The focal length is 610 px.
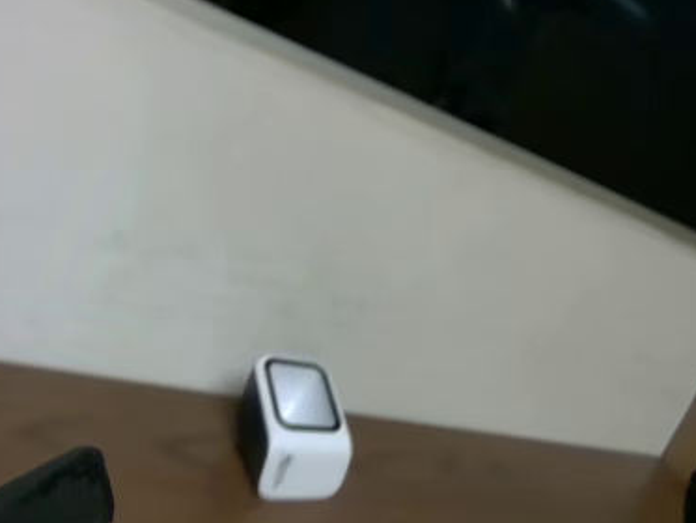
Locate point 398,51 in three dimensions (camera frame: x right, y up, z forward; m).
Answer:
(0.055, 0.226, 0.652)

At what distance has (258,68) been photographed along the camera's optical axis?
576 millimetres

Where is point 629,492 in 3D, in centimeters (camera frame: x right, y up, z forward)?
(41.5, -34.0, 85.5)

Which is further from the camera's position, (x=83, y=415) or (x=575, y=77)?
(x=575, y=77)

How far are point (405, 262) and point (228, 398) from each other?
25.2 cm

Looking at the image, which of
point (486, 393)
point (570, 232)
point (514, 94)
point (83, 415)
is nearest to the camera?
point (83, 415)

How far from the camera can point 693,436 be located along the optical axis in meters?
1.00

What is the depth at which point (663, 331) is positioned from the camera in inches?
35.79

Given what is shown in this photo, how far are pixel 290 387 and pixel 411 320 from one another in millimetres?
202

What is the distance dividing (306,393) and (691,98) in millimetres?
647

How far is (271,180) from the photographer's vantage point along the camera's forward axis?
620mm

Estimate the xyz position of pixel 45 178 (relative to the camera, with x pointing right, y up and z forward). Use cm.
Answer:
(-26.5, 7.3, 55.6)

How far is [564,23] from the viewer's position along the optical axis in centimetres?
69.9

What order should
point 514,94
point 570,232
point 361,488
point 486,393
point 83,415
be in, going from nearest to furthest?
point 83,415 → point 361,488 → point 514,94 → point 570,232 → point 486,393

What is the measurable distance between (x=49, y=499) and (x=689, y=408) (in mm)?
1146

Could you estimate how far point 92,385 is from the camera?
0.61 m

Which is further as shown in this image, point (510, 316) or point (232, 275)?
point (510, 316)

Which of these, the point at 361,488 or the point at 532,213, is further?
the point at 532,213

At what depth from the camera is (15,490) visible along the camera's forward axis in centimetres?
8.0

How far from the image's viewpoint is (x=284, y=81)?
588 mm

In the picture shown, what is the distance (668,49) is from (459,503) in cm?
62.5

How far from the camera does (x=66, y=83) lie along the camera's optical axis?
1.748ft

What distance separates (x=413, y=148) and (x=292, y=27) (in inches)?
6.84
